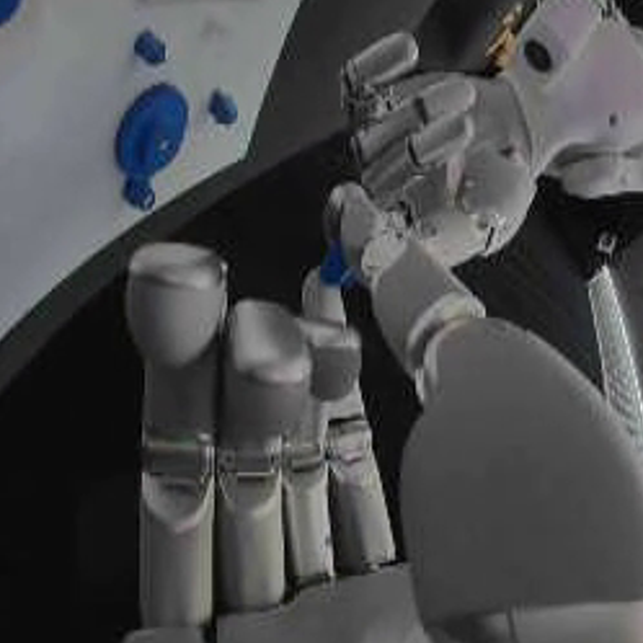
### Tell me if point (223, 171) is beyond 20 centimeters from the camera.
yes

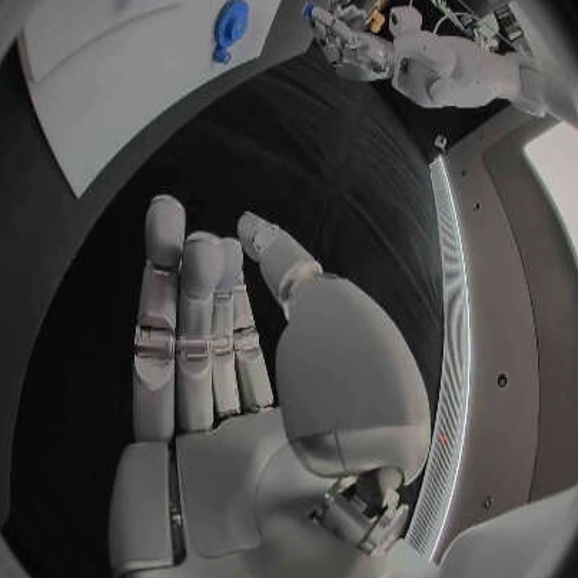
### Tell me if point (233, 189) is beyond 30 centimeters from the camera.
yes

